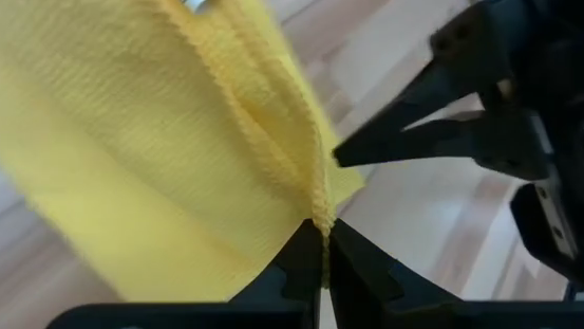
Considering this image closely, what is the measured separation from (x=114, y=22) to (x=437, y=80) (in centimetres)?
13.2

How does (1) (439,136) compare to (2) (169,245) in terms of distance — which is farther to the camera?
(2) (169,245)

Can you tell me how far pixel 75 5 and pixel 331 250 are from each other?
0.457ft

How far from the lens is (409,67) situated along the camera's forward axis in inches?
11.64

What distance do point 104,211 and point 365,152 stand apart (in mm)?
121

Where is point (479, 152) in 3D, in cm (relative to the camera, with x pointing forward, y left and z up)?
(13.7, -7.5, 0.5)

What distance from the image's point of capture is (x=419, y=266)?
0.253 meters

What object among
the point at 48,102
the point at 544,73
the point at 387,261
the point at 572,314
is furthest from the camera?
the point at 48,102

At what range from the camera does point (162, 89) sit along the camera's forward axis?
149 millimetres

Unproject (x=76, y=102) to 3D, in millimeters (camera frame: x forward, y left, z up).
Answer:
(149, 95, 27)

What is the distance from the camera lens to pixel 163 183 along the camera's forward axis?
6.38 inches

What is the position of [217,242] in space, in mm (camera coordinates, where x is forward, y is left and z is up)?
(173, 38, -40)

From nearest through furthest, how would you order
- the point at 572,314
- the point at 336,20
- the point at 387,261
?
the point at 572,314 → the point at 387,261 → the point at 336,20

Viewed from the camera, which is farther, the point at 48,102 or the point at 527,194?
the point at 527,194

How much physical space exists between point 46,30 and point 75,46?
12 mm

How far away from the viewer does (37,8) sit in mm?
139

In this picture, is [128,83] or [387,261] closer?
[387,261]

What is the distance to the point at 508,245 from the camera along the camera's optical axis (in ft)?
1.072

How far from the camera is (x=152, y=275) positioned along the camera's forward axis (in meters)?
0.159

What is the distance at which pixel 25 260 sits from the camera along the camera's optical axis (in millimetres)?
136

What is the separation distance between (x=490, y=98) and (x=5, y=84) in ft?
0.665

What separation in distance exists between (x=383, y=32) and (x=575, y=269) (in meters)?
0.213

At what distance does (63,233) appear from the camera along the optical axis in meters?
0.145
